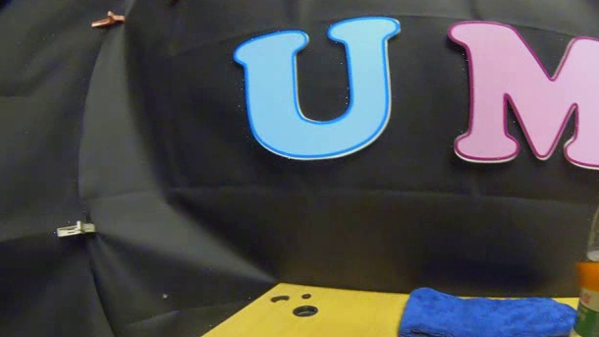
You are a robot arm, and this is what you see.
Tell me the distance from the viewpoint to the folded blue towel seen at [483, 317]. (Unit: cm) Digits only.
42.6
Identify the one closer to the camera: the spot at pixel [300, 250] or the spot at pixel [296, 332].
spot at pixel [296, 332]
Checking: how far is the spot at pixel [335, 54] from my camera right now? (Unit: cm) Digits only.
56.1
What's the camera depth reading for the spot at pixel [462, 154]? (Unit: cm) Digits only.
49.7
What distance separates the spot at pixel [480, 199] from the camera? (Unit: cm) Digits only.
49.4
